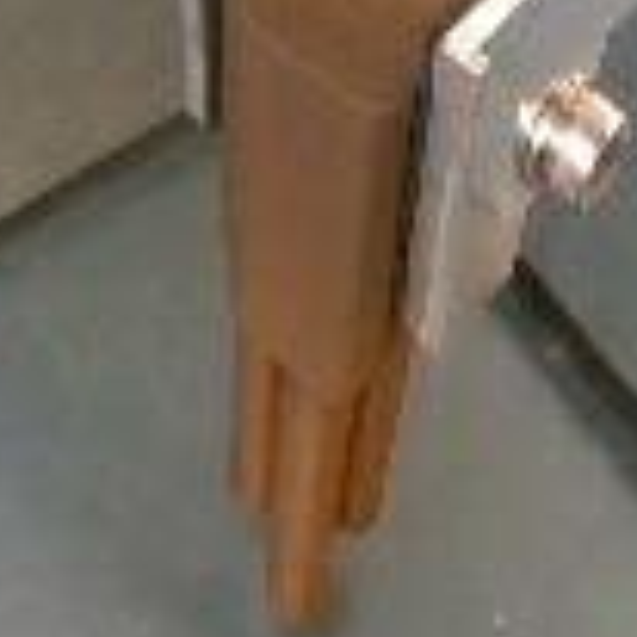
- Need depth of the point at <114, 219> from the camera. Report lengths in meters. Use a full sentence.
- The point at <114, 219> appears at a camera distance of 0.257 meters.
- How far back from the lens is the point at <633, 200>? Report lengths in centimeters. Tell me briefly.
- The depth of the point at <633, 200> is 23.8 centimeters.
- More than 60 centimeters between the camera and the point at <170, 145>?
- no
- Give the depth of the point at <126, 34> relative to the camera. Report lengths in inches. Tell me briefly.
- The point at <126, 34> sits 10.1 inches from the camera.
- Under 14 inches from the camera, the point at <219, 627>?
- yes
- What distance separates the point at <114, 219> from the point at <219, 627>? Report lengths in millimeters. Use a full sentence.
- The segment joining the point at <114, 219> and the point at <219, 627> has a length of 92 millimeters.
